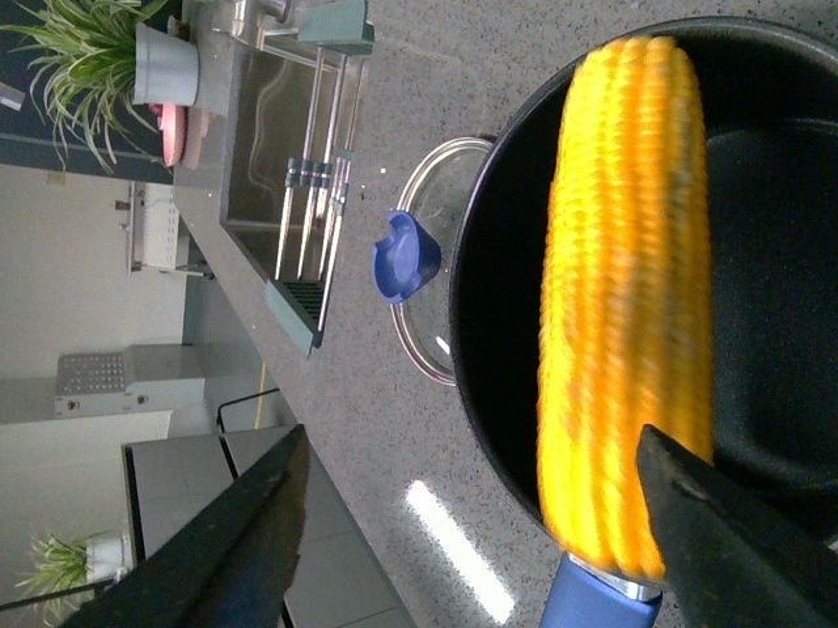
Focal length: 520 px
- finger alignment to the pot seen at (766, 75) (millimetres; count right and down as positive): +95, -56
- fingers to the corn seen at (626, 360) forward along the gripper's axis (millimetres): 40
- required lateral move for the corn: right
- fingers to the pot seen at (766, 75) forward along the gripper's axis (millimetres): 95
